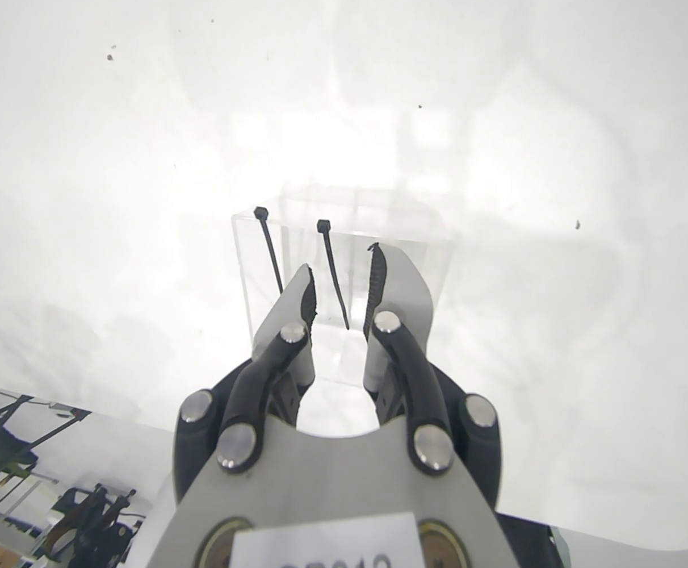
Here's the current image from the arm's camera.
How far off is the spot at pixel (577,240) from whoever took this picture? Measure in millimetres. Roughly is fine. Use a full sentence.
Measured from the camera, the spot at pixel (577,240) is 122mm away.

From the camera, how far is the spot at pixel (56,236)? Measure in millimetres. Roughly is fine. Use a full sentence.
Seen from the camera, the spot at pixel (56,236) lies at a depth of 193mm.

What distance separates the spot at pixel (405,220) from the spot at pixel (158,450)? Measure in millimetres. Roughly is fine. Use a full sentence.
The Euclidean distance from the spot at pixel (405,220) to the spot at pixel (158,450) measures 3330mm.

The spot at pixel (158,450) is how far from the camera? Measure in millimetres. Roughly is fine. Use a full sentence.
The picture puts the spot at pixel (158,450) at a depth of 2464mm.

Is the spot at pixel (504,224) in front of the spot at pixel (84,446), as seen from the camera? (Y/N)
Y

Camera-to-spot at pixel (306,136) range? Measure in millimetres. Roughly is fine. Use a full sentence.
In camera coordinates, the spot at pixel (306,136) has a depth of 121mm.

